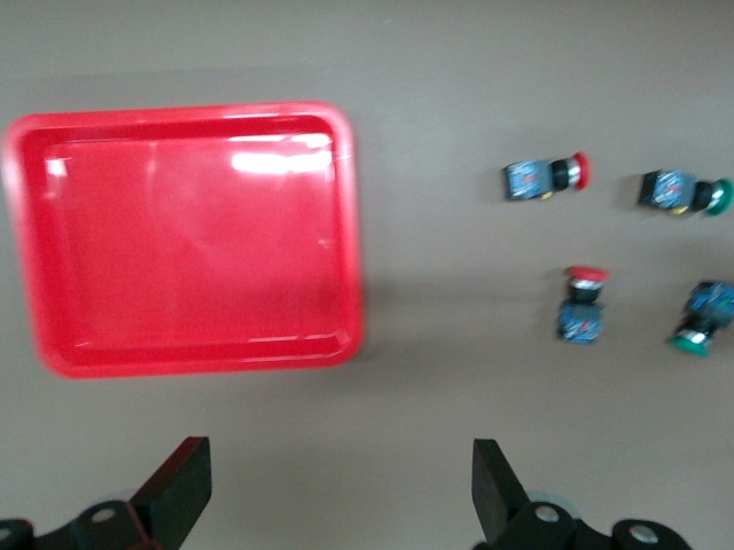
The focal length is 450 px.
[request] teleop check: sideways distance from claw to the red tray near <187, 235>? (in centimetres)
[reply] Left by 18.2cm
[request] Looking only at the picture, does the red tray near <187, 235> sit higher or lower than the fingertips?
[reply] Higher
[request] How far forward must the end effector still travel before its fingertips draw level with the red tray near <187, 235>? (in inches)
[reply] 12.1in
